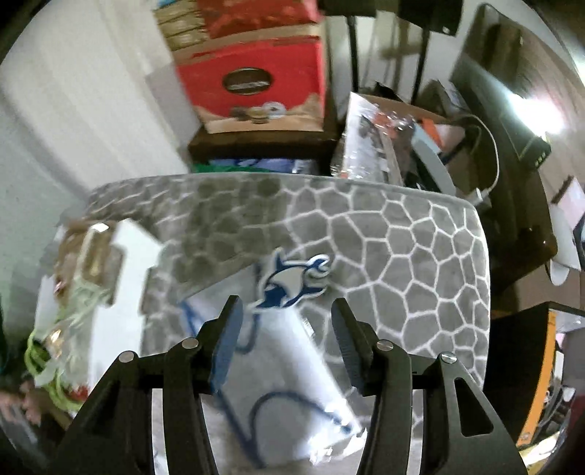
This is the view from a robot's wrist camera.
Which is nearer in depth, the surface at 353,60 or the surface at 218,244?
Pretty sure it's the surface at 218,244.
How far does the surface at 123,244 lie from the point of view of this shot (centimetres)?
16.6cm or so.
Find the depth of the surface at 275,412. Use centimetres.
About 14.0cm from the camera.
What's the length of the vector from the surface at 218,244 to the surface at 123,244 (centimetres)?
Somewhere around 9.3cm.
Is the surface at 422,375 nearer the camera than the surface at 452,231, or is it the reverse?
The surface at 422,375, I think.
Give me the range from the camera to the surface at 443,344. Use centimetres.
I'd say 14.3cm.
